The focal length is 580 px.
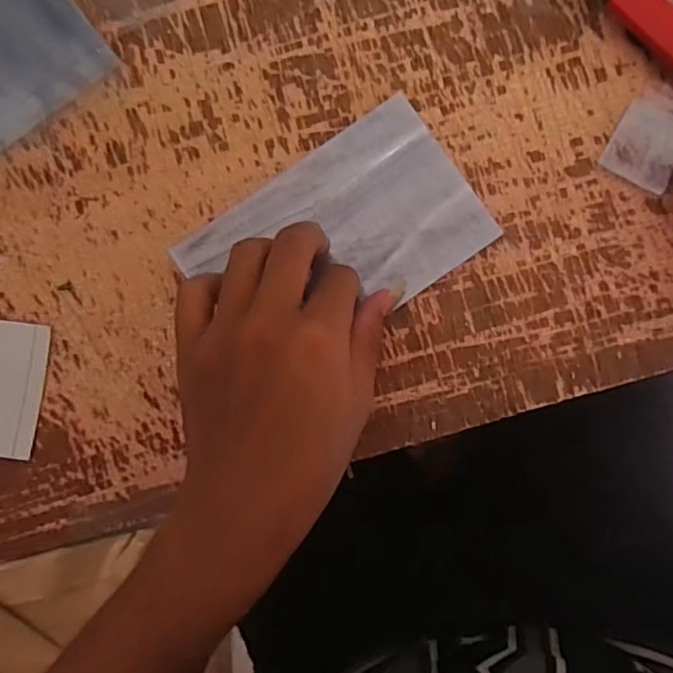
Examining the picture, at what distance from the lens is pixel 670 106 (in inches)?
12.83

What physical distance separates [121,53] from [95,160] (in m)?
0.071

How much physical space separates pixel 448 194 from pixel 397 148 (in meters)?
0.041

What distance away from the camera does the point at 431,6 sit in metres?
0.345

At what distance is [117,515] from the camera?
35.4 centimetres

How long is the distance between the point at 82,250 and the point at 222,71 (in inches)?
5.55

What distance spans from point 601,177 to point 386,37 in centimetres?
15.8

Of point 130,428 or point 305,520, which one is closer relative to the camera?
point 305,520

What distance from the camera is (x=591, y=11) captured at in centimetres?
33.3

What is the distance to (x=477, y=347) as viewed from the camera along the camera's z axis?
0.336 meters

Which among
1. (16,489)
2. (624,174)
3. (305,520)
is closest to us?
(305,520)

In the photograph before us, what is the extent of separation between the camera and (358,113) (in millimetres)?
347

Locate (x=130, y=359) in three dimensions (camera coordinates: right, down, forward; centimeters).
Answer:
(-12.1, 1.2, 35.5)

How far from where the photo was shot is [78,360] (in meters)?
0.359

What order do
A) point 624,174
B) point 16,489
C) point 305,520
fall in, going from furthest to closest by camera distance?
1. point 16,489
2. point 624,174
3. point 305,520

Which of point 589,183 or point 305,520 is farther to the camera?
point 589,183

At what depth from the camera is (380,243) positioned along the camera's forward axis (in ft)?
1.113

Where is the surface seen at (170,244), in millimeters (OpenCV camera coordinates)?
(-99, -57, 354)

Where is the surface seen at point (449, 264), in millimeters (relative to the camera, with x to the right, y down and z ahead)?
(68, -43, 337)

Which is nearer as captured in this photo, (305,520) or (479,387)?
(305,520)

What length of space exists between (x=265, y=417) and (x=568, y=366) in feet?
0.596

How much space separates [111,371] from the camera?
0.357 m

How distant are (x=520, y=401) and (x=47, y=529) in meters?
0.283
